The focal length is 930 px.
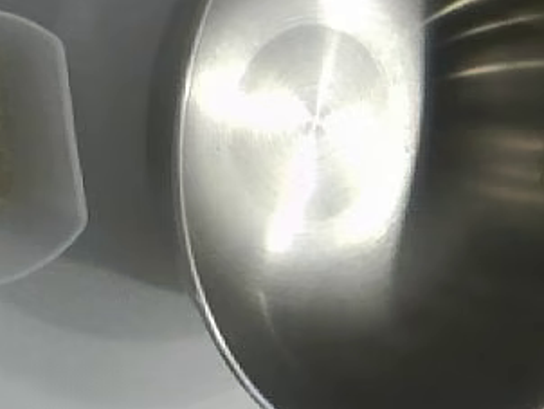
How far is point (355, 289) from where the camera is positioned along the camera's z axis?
391 mm

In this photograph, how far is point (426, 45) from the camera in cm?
39.1

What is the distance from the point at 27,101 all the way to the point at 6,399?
11.1 centimetres

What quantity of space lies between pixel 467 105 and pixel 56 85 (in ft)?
0.583

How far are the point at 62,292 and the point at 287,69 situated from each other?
0.410 ft

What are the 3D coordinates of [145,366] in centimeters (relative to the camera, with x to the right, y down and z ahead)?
(-5.0, 6.4, 37.0)

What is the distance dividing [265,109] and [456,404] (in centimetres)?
13.5

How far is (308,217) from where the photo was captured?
39.0 centimetres

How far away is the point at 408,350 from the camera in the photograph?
37.0cm

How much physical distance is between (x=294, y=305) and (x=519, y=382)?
9.2cm

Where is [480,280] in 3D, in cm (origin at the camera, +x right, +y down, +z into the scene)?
(8.5, 3.1, 38.4)

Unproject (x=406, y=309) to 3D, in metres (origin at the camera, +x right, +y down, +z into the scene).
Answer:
(0.055, 0.043, 0.386)

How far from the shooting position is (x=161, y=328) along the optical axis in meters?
0.372

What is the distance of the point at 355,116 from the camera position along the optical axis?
0.391m

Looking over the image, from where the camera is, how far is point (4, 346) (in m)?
0.337

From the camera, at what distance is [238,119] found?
1.217 ft

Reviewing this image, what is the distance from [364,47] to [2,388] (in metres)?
0.196

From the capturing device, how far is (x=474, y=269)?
0.388 m
